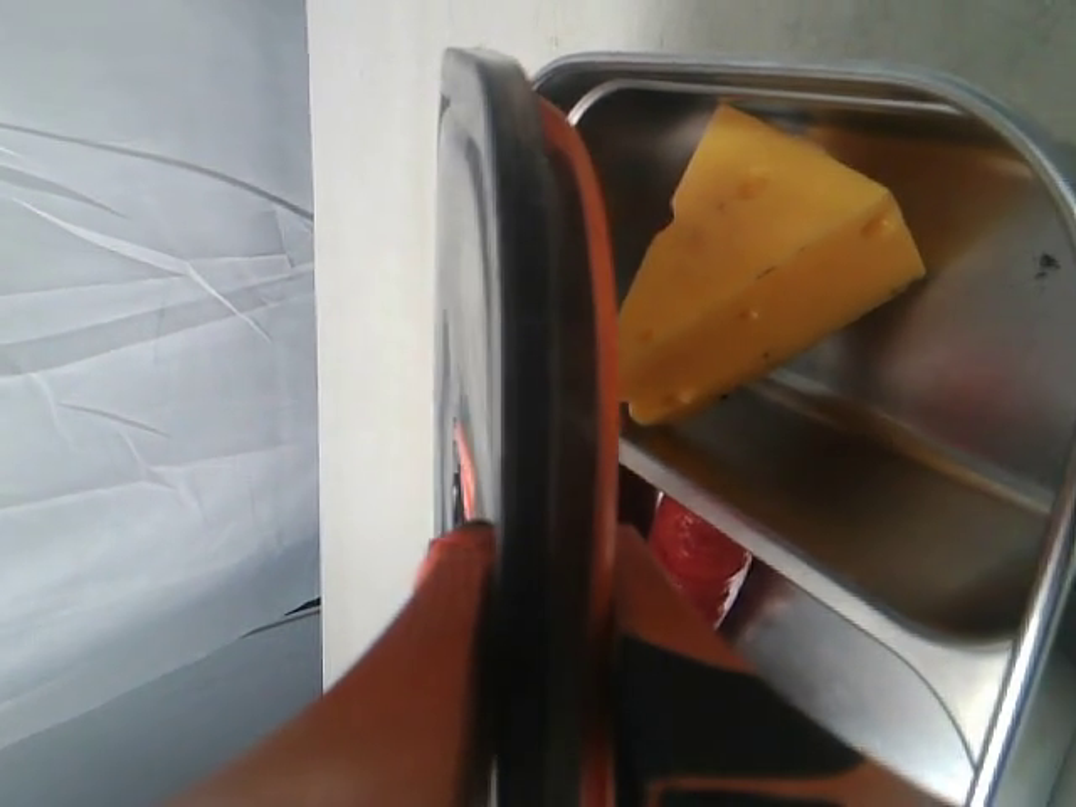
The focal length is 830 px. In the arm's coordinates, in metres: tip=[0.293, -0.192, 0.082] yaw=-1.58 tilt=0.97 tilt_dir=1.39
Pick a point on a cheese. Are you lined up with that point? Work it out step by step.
Cheese: pixel (782, 244)
Spot straight below the gripper: (909, 469)
Error right in the image ~ -0.015 m
Error up in the image ~ 0.046 m
Image right, in the arm's axes = (cos(yaw), sin(yaw)) = (cos(-1.58), sin(-1.58)) = (-0.009, -1.000)
Image up, in the arm's axes = (-sin(yaw), cos(yaw)) = (1.000, -0.009)
Move = error right * image right + error up * image up = -0.015 * (-0.009, -1.000) + 0.046 * (1.000, -0.009) = (0.046, 0.015) m
New position = tip + move = (0.293, -0.192) + (0.046, 0.015) = (0.339, -0.177) m
Length of the move = sqrt(0.046**2 + 0.015**2) = 0.048 m
Lined up (within 0.02 m)? 0.048 >= 0.02, so no
